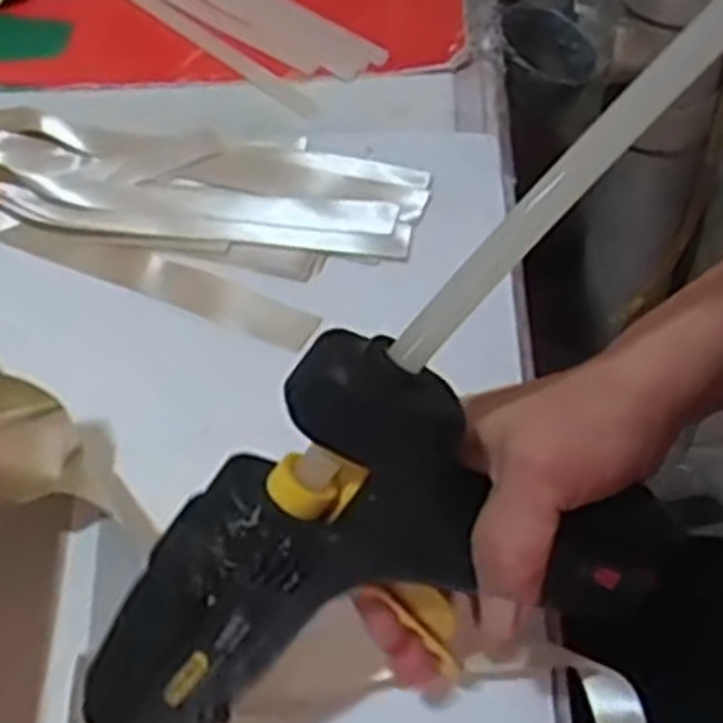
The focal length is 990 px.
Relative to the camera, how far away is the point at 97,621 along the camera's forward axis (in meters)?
0.397

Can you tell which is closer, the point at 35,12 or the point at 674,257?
the point at 35,12

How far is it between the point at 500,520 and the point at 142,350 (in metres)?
0.262

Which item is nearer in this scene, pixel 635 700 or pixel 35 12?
pixel 635 700

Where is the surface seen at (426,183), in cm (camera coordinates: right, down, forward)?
(3.6, -9.9, 54.5)

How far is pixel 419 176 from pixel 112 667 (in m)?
0.317

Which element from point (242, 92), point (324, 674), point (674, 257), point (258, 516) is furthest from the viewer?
point (674, 257)

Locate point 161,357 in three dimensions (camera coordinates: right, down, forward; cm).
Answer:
(-9.7, -0.3, 50.0)

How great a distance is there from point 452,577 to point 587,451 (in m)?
0.060

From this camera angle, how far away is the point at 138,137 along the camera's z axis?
0.583 metres

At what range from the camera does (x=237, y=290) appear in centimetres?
50.4

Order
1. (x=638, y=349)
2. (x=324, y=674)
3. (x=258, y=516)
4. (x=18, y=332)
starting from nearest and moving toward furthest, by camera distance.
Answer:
(x=258, y=516) → (x=638, y=349) → (x=324, y=674) → (x=18, y=332)

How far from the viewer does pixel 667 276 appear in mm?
1132

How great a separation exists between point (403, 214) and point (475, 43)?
15.5cm

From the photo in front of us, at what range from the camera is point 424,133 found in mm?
570

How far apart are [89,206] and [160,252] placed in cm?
5.2

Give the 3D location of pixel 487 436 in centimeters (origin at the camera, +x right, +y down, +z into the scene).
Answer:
(4.1, 2.4, 32.0)

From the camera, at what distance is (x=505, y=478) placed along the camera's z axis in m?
0.299

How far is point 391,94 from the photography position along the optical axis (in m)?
0.590

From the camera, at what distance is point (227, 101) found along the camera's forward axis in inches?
23.53

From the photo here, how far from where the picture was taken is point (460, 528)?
12.18 inches

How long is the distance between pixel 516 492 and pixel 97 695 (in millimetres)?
147

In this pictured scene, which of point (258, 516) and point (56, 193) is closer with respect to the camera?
point (258, 516)
